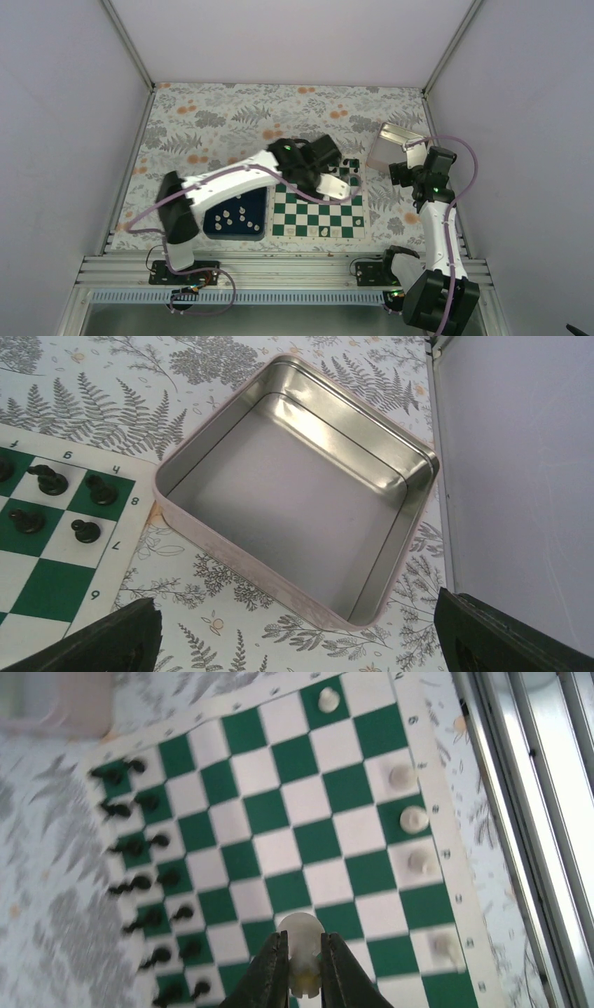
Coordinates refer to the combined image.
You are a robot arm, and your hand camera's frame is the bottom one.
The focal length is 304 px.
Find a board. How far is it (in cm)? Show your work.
Pixel: (267, 811)
Edges: (121, 911), (456, 822)
Span in the image = sqrt((456 - 121)^2 + (911 - 822)^2) = 347 px
Actual span ≈ 33.4 cm
Depth = focal length * actual span / span in the image = 304 * 33.4 / 347 = 29.3 cm
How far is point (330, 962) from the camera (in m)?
0.070
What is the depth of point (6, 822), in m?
0.344
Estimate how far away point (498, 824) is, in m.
0.239
